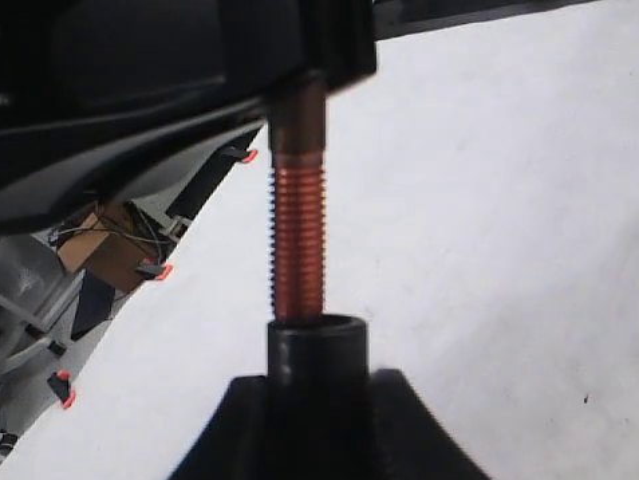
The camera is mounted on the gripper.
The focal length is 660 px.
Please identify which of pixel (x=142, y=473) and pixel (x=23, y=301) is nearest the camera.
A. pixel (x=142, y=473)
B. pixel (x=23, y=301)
A

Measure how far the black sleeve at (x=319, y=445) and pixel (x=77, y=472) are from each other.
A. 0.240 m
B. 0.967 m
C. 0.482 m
C

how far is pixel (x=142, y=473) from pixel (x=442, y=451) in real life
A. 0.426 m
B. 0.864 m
A

